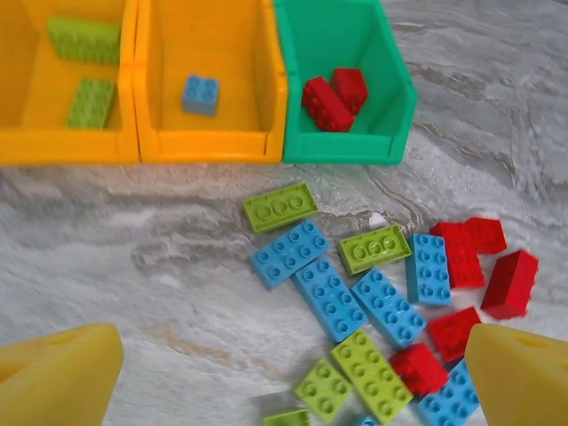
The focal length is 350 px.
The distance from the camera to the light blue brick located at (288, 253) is 29 cm.
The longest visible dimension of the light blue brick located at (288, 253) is 7 cm.
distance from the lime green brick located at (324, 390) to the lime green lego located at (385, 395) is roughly 5 cm
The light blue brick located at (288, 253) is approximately 3 cm in width.
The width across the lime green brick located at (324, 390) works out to 3 cm.
